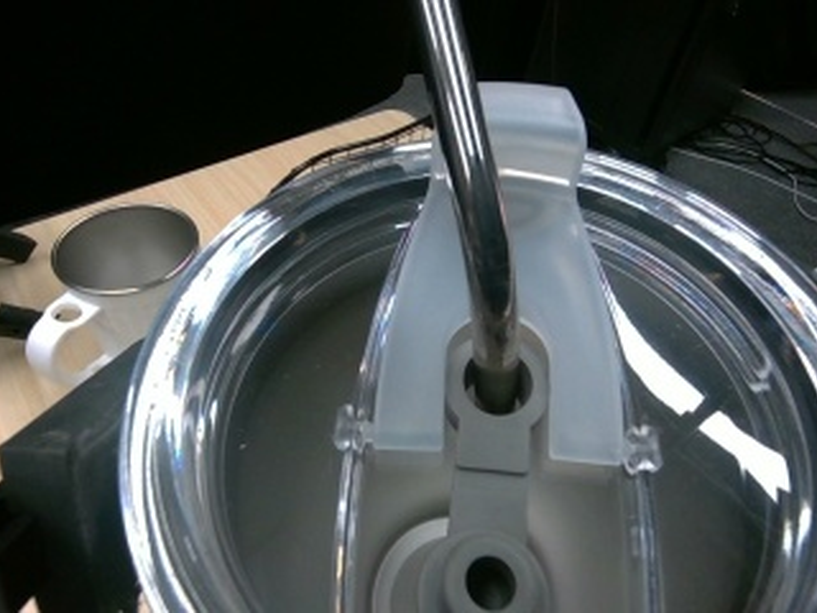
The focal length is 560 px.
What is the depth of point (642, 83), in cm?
157.8
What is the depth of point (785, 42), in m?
1.922
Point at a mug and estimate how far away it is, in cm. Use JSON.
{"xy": [123, 254], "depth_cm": 38.1}
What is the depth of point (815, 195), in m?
1.802
